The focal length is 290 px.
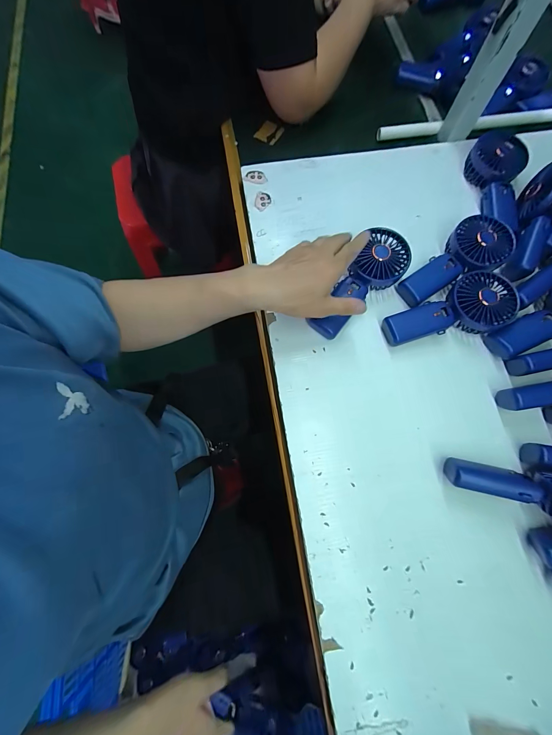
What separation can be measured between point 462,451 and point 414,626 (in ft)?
0.696

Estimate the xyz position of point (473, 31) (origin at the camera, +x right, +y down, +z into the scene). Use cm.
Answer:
(45.1, -76.7, 67.3)

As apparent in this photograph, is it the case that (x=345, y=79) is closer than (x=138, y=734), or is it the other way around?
(x=138, y=734)

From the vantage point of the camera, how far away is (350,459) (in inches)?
15.19

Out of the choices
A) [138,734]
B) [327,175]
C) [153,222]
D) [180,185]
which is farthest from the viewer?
[153,222]

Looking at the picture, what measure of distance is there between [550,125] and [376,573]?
34.24 inches

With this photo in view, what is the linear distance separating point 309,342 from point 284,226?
0.685 feet

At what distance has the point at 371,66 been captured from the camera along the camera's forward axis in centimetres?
61.8

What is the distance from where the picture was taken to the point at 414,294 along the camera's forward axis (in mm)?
440

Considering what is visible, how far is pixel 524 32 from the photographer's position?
1.352ft

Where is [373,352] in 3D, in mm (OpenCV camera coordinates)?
(141, -22, 427)

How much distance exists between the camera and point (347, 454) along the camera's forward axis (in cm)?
38.8

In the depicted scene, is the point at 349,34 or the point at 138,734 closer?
the point at 138,734

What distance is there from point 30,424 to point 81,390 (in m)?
0.071

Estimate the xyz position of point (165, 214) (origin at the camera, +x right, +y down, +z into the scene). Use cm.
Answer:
(-32.1, -44.7, 85.8)

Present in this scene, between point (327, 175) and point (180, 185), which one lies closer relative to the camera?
point (327, 175)

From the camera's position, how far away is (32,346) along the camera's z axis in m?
0.243

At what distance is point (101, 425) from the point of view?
303 mm

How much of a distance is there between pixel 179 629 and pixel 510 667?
978 mm

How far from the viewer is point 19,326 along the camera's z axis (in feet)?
0.765

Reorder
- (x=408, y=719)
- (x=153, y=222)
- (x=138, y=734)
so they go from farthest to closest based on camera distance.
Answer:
(x=153, y=222) → (x=138, y=734) → (x=408, y=719)

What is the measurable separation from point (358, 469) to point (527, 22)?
25.56 inches

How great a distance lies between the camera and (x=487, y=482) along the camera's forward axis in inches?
13.44
